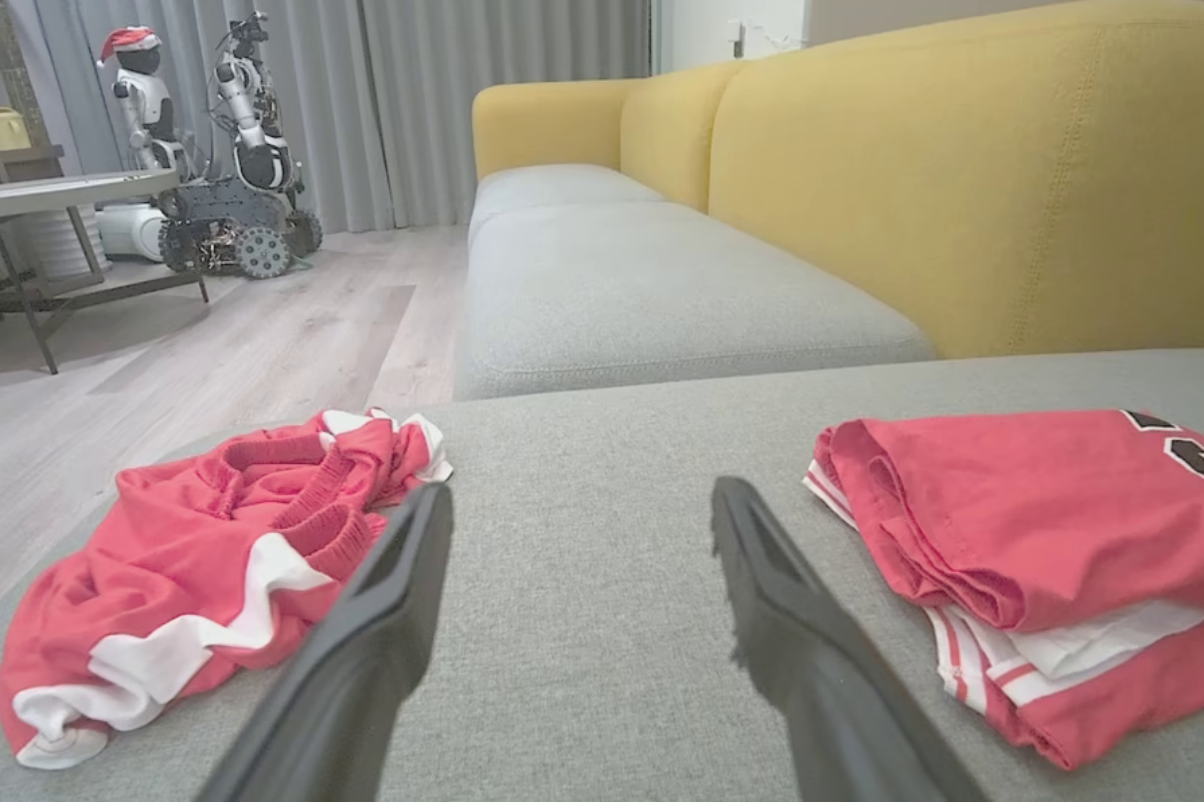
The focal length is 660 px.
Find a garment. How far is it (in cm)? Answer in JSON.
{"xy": [1060, 534], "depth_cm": 27.2}
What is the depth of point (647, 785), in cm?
23.3
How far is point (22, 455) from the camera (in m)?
1.33
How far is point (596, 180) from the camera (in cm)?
212.8
